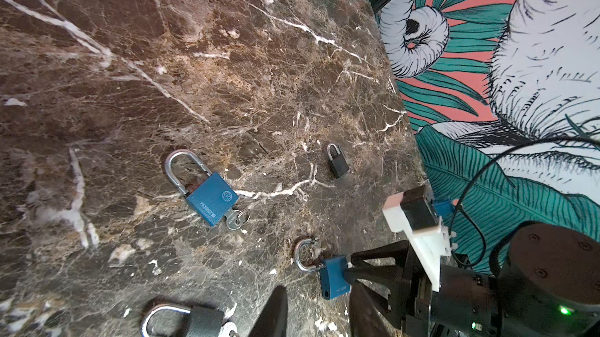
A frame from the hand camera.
Suppose a robot must pull the green light @ (563, 310), not push it, so it lines up with the image centre. Which side of the green light @ (563, 310) should the gripper hold, left or right?
Answer: left
Quick one, camera's view: which side of the green light @ (563, 310) is closer to the gripper, left or right?
Answer: left
If I flick the round black housing @ (560, 265) sideways toward whichever left-or-right border of the image is farthest, does it go right or left?
Answer: left
